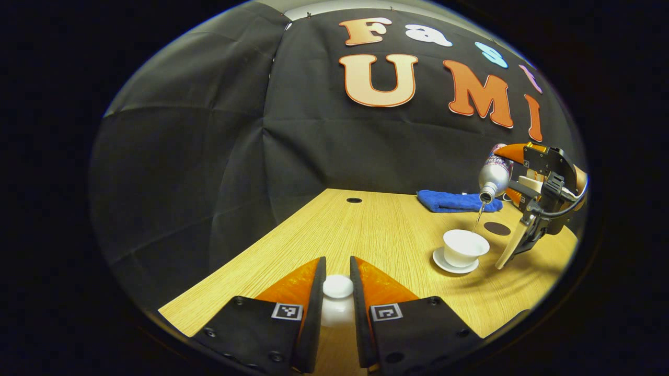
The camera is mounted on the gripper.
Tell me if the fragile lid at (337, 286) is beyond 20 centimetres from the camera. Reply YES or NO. NO
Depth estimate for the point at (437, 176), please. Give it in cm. 59.1
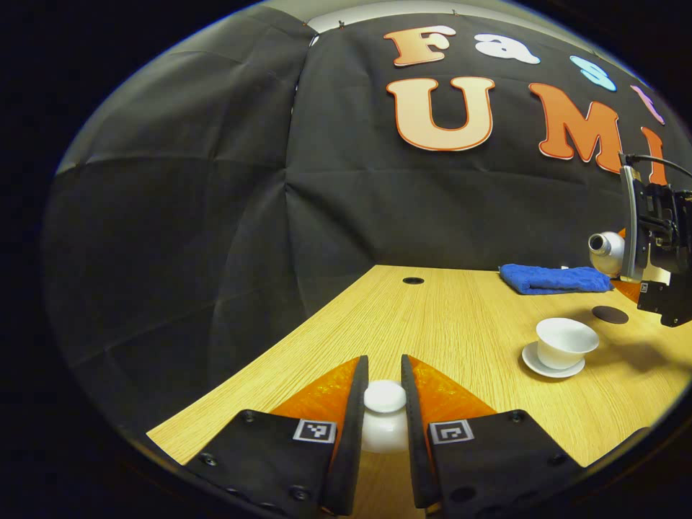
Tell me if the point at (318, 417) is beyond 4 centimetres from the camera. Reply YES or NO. YES
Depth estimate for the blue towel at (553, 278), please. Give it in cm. 38.8
